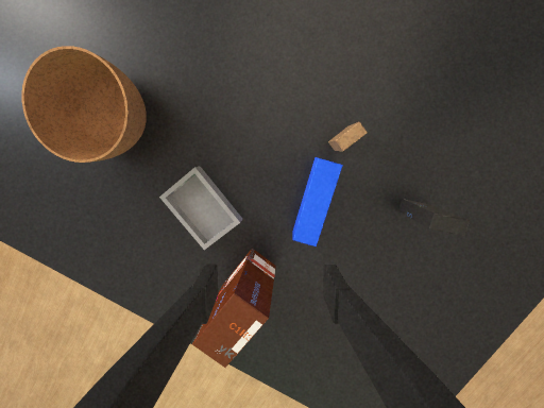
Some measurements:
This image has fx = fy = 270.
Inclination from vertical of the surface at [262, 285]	0 deg
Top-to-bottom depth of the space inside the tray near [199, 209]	0.5 inches
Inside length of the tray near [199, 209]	2.8 inches
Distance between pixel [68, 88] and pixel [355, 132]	12.2 inches
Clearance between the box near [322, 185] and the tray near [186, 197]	2.5 inches
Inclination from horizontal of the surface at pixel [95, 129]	0 deg
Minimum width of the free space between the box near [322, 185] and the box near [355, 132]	0.5 inches
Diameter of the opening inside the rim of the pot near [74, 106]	4.0 inches
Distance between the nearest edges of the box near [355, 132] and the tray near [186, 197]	5.3 inches
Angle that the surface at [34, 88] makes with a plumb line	2 deg
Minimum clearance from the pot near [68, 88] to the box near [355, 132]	7.8 inches
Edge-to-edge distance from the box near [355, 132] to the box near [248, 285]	6.0 inches
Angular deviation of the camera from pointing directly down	12 deg
